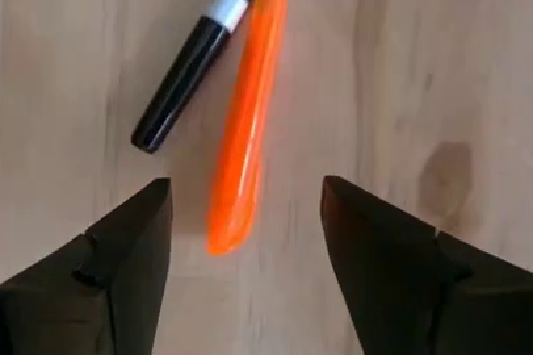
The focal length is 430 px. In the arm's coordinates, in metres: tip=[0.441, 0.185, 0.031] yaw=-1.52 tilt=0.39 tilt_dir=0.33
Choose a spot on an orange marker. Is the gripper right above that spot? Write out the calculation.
Orange marker: at (231, 208)
Going straight down, the gripper lands at: (255, 179)
Error right in the picture: about -0.007 m
Error up in the picture: about -0.010 m
Picture right, in the arm's axes = (cos(yaw), sin(yaw)) = (cos(-1.52), sin(-1.52)) = (0.051, -0.999)
Picture up, in the arm's axes = (-sin(yaw), cos(yaw)) = (0.999, 0.051)
Move = error right * picture right + error up * picture up = -0.007 * (0.051, -0.999) + (-0.010) * (0.999, 0.051) = (-0.010, 0.006) m
New position = tip + move = (0.441, 0.185) + (-0.010, 0.006) = (0.431, 0.191) m
Length of the move = sqrt((-0.010)^2 + 0.006^2) = 0.012 m
Lined up (within 0.02 m)? 0.012 < 0.02, so yes
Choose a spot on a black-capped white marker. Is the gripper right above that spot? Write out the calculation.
Black-capped white marker: at (217, 24)
Going straight down, the gripper lands at: (255, 179)
Error right in the picture: about -0.012 m
Error up in the picture: about 0.048 m
Picture right, in the arm's axes = (cos(yaw), sin(yaw)) = (cos(-1.52), sin(-1.52)) = (0.051, -0.999)
Picture up, in the arm's axes = (-sin(yaw), cos(yaw)) = (0.999, 0.051)
Move = error right * picture right + error up * picture up = -0.012 * (0.051, -0.999) + 0.048 * (0.999, 0.051) = (0.047, 0.014) m
New position = tip + move = (0.441, 0.185) + (0.047, 0.014) = (0.488, 0.199) m
Length of the move = sqrt(0.047^2 + 0.014^2) = 0.049 m
Lined up (within 0.02 m)? 0.049 >= 0.02, so no
